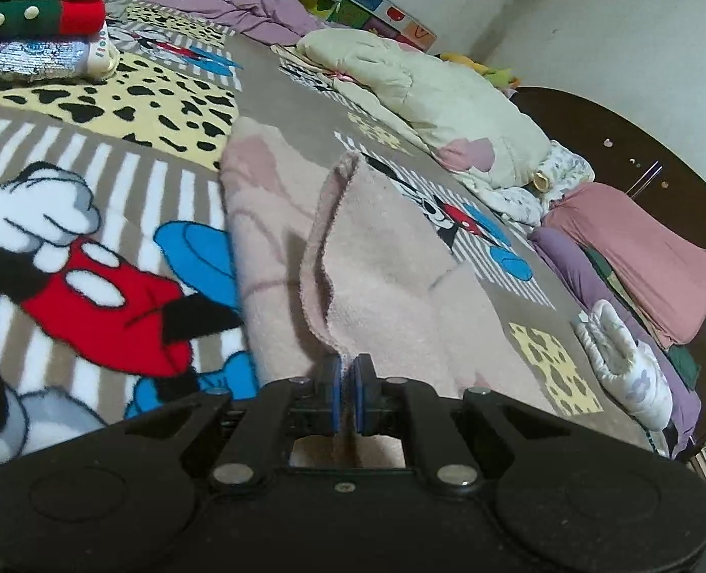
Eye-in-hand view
**Question:** Point to the cartoon blanket, then give the depth in cm.
**Answer:** (64, 263), 14.3 cm

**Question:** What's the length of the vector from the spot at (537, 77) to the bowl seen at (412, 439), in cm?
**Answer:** not in frame

